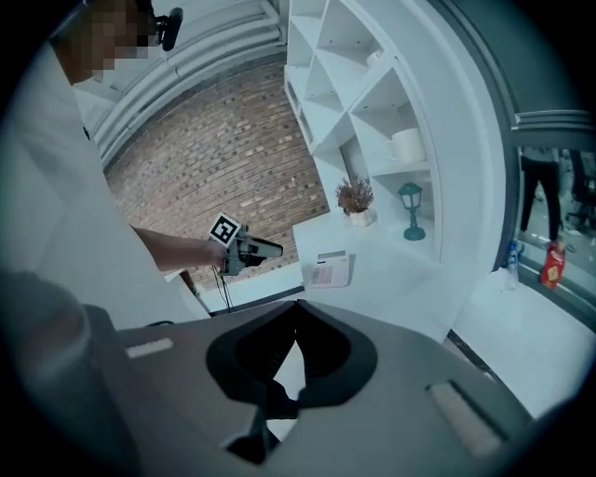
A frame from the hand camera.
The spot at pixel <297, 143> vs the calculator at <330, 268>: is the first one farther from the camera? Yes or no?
yes
